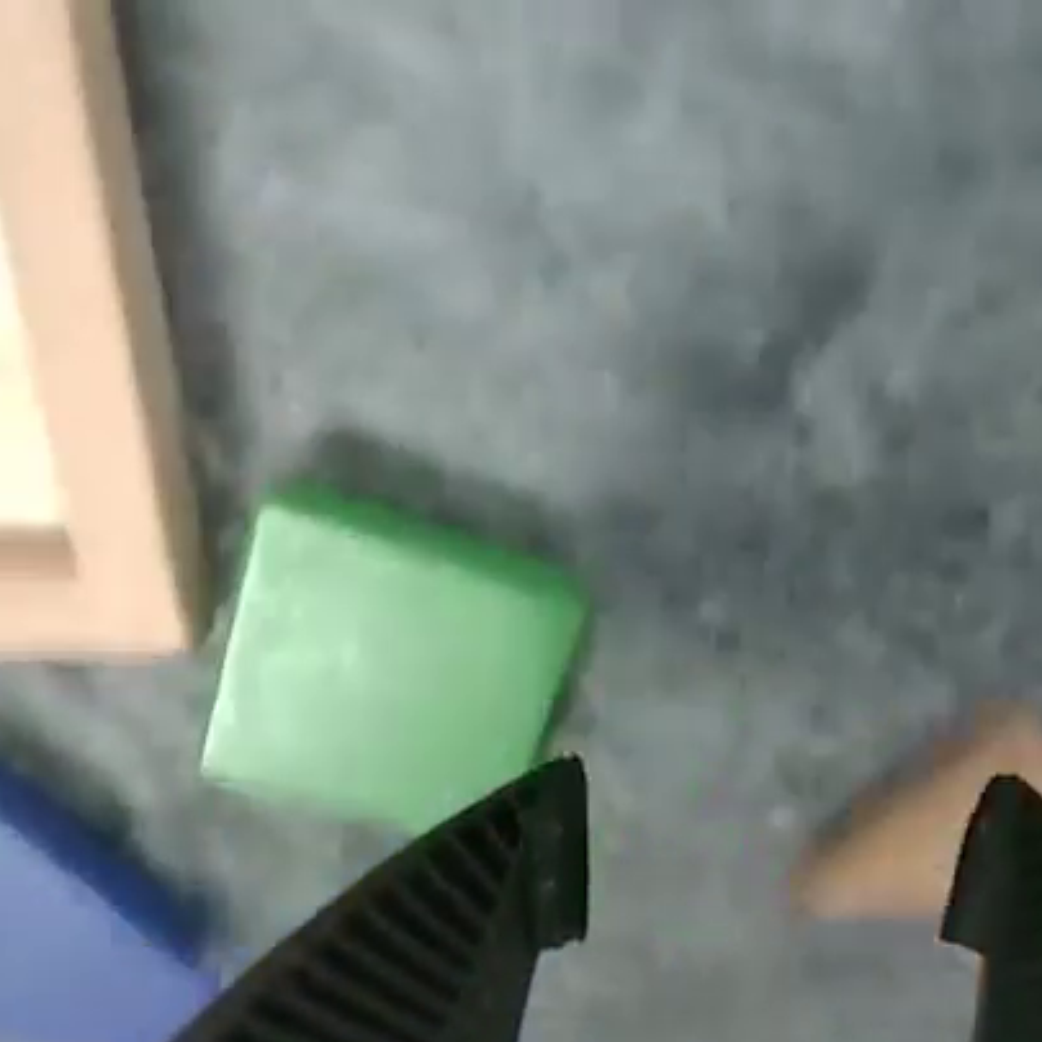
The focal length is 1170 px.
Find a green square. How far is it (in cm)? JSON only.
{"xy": [402, 649], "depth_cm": 12.5}
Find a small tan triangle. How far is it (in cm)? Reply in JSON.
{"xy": [888, 863], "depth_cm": 14.0}
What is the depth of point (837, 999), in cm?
15.3
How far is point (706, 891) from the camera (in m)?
0.15
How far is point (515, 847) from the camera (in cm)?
11.0
